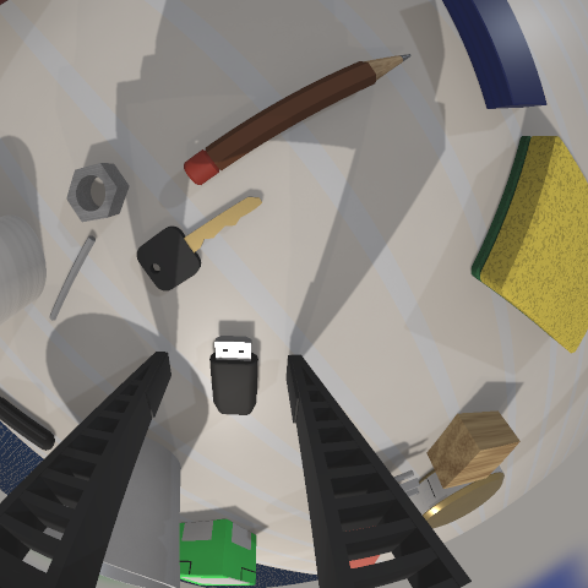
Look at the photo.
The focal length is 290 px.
(1) Would a move to the left bring the gripper in line with the key?
Solution: Yes
(2) Give me the side offset to the block at (472,447), measured from the fingertips. Give it in inches. Roughly is fine. Tell me briefly.
Solution: About 5 inches to the right.
(3) Before grasping the pencil, does the gripper need to go left?
Solution: No
